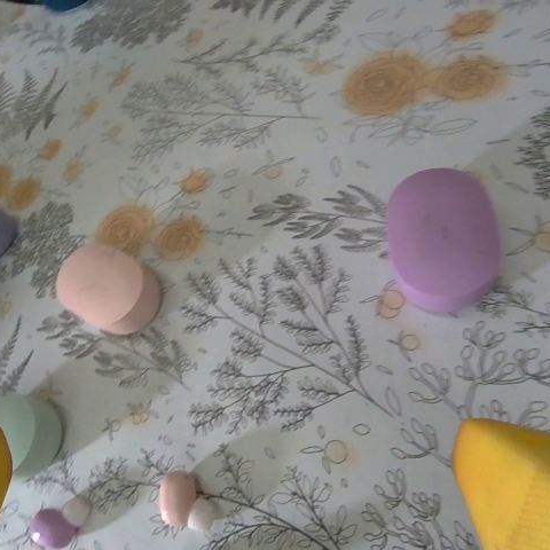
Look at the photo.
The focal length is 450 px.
Nudging the purple bud near 53,528 sideways with fingers on its right side in the camera's view: away from the gripper or toward the gripper? Format: JSON
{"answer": "away from the gripper"}

If the picture stays fixed, which way must the frame move to put the purple bud near 53,528 in the centre, right or left? Format: JSON
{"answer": "left"}

